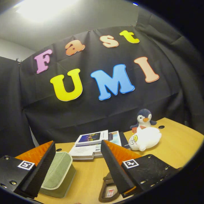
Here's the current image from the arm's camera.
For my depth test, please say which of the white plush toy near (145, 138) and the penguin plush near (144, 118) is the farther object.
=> the penguin plush
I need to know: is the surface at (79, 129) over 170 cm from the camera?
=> no
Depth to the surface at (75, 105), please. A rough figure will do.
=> about 86 cm
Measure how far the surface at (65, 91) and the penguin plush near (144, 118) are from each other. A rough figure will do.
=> about 74 cm
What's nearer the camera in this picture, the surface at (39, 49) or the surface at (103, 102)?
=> the surface at (103, 102)
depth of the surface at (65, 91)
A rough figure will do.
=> about 85 cm
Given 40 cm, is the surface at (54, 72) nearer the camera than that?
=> no
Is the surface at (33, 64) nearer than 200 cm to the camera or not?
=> yes
